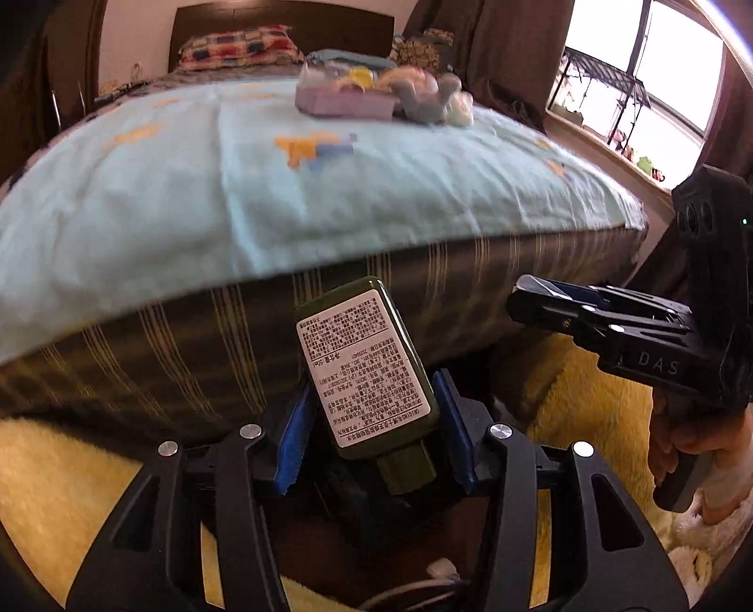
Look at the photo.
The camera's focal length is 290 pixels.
What's the range from the camera to the bed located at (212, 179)?
=> 4.5 in
check: width of the dark green bottle < 0.9 in? Reply YES or NO.
=> NO
So how far away from us is the dark green bottle in this picture?
=> 3.9 in
If you measured straight from the dark green bottle located at (363, 363) to the bed with a ruler, what would you get?
=> 4.3 in
